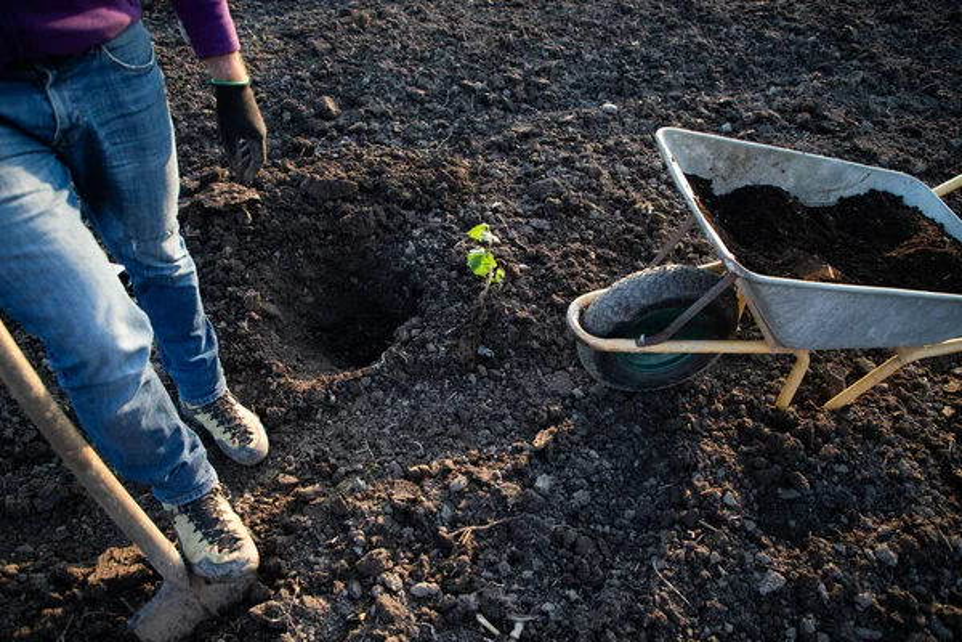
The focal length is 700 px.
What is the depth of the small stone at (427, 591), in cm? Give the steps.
Edge pixels: (409, 590), (440, 590)
Real size ≈ 10.3 cm
Apparent size = 440 - 409 = 31 px
Depth = focal length * real size / apparent size = 700 * 10.3 / 31 = 232.6 cm
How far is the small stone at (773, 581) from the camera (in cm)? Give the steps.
Edge pixels: (779, 572), (762, 594)
Real size ≈ 9.7 cm
Apparent size = sqrt((779 - 762)^2 + (594 - 572)^2) = 28 px
Depth = focal length * real size / apparent size = 700 * 9.7 / 28 = 242.5 cm
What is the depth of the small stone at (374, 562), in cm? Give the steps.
Edge pixels: (358, 572), (390, 552)
Real size ≈ 12.8 cm
Apparent size = sqrt((390 - 358)^2 + (572 - 552)^2) = 38 px
Depth = focal length * real size / apparent size = 700 * 12.8 / 38 = 235.8 cm
